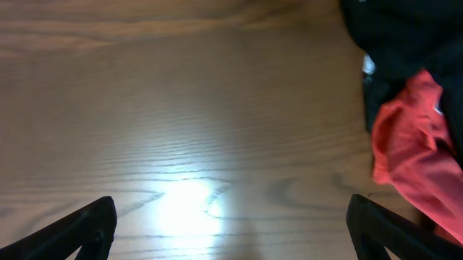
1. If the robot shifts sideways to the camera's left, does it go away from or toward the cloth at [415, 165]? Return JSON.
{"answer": "away from"}
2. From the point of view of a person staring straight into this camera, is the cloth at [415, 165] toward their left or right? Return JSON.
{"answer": "left"}
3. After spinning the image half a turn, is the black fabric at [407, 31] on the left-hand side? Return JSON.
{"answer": "yes"}
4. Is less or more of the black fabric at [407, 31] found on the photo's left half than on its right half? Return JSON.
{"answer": "less"}
